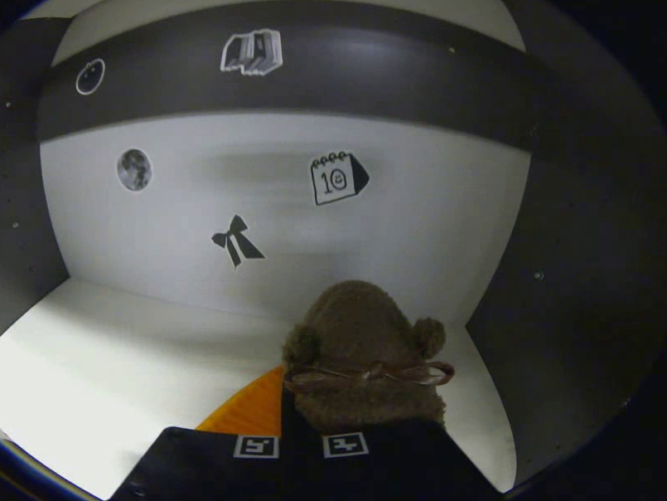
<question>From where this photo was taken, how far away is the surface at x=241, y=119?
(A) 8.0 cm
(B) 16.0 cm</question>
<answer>B</answer>
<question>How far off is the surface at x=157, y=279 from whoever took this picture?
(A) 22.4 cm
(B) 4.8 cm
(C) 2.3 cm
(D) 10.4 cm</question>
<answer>A</answer>
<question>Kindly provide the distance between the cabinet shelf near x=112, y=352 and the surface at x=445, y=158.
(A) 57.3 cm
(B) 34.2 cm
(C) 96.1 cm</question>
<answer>B</answer>
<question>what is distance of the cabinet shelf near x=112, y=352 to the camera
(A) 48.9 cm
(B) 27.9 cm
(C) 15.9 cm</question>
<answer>C</answer>
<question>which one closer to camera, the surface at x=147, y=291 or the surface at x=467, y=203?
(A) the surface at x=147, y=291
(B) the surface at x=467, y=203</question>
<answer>B</answer>
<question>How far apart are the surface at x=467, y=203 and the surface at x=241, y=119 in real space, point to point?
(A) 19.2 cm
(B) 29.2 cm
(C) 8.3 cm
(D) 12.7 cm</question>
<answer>A</answer>
